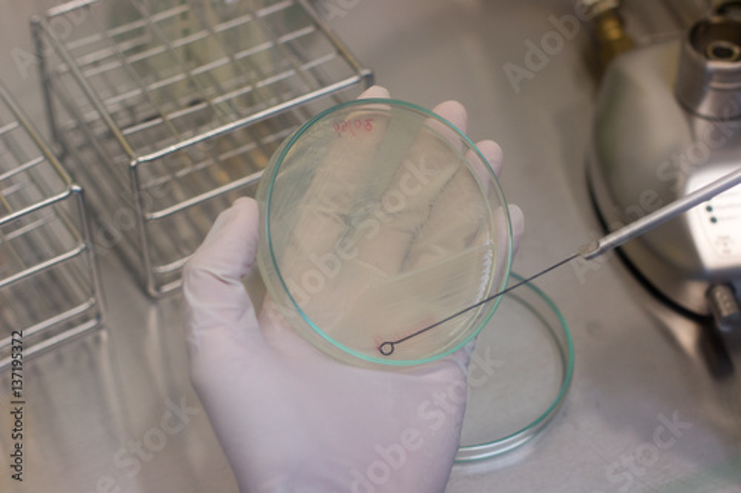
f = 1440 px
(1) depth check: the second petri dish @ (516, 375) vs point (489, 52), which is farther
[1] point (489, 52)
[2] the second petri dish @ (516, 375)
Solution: 1
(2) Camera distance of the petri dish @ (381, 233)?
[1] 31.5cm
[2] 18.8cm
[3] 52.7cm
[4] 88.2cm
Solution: 3
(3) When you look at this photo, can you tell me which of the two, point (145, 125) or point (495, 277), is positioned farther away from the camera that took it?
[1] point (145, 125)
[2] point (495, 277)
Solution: 1
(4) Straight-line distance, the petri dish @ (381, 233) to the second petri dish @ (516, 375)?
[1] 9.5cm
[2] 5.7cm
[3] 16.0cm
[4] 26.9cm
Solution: 1
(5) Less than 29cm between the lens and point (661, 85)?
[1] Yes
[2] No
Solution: 2
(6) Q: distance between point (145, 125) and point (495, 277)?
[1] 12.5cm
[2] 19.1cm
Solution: 2
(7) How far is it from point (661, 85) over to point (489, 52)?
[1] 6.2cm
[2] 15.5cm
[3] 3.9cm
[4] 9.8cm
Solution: 4
